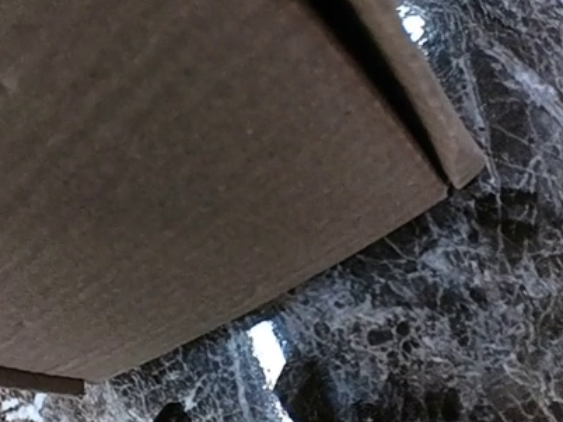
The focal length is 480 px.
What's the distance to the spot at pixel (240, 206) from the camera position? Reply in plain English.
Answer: The depth of the spot at pixel (240, 206) is 72 millimeters.
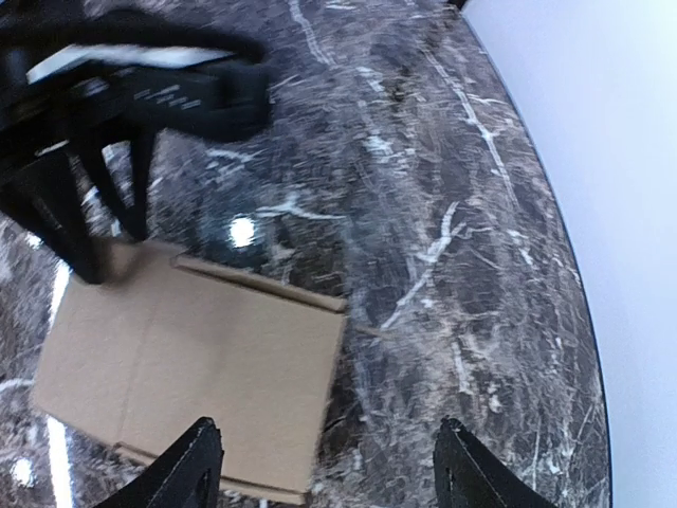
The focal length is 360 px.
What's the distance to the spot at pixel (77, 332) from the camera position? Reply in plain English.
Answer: The depth of the spot at pixel (77, 332) is 161 millimeters.
